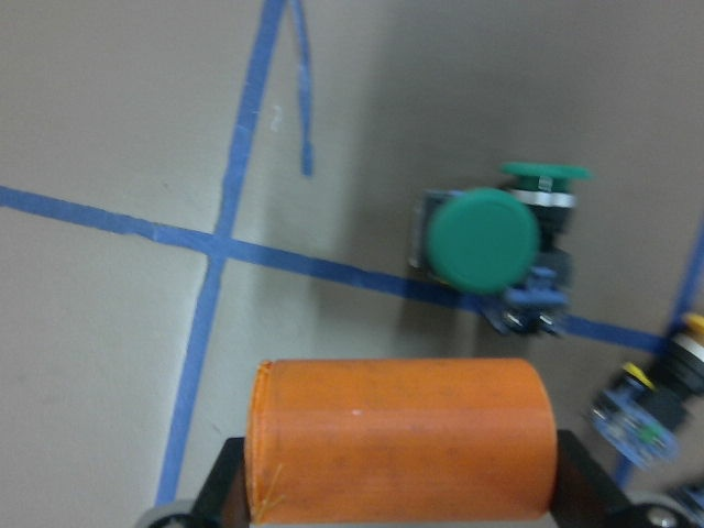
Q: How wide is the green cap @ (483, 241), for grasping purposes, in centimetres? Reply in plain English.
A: I'd put it at 4.0cm.
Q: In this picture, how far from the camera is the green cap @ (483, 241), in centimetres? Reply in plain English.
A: Maybe 18.1cm.
